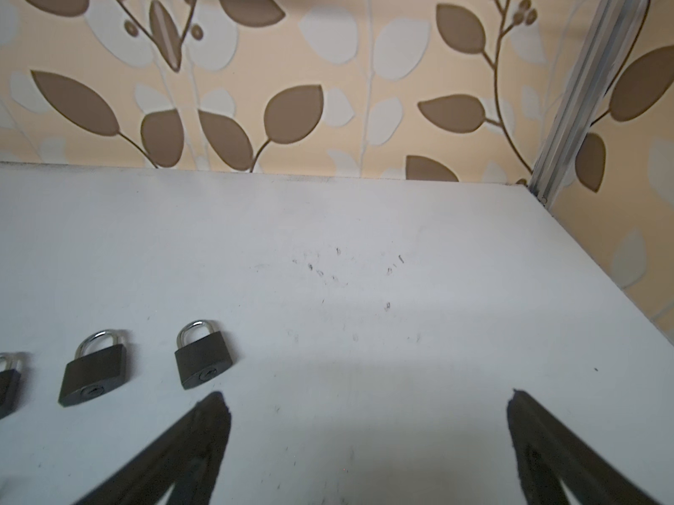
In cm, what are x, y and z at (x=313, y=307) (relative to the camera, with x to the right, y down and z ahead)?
(-1.9, 4.6, 26.0)

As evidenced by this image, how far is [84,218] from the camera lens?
0.385m

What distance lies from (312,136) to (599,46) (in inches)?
16.75

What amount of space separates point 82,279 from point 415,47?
46.9 centimetres

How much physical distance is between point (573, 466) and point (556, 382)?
0.177 meters

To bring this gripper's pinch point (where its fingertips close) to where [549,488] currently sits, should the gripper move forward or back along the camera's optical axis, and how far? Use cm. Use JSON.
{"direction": "back", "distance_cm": 2.2}

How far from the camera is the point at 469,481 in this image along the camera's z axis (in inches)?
6.18

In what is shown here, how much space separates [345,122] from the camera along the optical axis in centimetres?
45.6

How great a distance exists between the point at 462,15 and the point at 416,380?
434mm

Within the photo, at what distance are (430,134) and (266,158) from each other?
0.282 metres

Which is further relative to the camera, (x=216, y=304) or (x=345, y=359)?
(x=216, y=304)

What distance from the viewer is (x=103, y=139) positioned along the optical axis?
517mm

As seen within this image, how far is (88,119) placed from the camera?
1.644 feet

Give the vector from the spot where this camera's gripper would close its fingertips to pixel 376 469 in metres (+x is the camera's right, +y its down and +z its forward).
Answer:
(0.014, 0.070, 0.070)

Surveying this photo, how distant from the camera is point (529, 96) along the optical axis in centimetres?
40.0

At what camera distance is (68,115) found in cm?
50.1

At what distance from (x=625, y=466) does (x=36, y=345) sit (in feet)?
1.357

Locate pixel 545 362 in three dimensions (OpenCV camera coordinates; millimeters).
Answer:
(163, 81, 206)

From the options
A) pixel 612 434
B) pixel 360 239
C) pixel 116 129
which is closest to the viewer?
pixel 612 434

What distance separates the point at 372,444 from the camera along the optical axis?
0.576ft

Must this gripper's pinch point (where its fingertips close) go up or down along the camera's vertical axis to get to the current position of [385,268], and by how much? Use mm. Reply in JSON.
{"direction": "up", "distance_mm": 32}

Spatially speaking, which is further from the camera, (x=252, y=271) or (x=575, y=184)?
(x=575, y=184)

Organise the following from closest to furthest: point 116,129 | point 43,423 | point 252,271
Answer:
point 43,423 → point 252,271 → point 116,129

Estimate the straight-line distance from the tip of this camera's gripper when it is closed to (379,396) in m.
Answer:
0.113

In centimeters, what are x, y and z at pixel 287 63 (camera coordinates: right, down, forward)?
(-6.9, -26.0, 41.9)

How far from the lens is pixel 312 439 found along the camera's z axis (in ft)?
0.591

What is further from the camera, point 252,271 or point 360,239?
point 360,239
